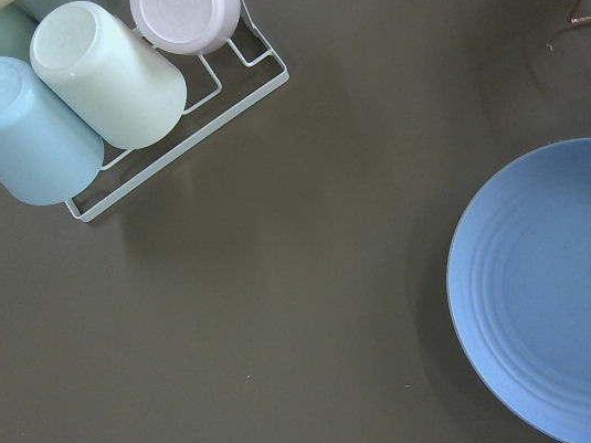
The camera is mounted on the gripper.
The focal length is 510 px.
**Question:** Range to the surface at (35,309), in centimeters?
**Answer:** Estimated at 45.7 cm.

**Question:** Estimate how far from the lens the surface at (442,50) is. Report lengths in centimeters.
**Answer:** It's roughly 45.1 cm from the lens.

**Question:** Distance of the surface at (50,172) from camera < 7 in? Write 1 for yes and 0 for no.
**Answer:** 0

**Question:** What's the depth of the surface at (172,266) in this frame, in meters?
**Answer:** It's 0.446 m away.

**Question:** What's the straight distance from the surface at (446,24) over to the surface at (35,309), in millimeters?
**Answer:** About 444 mm.

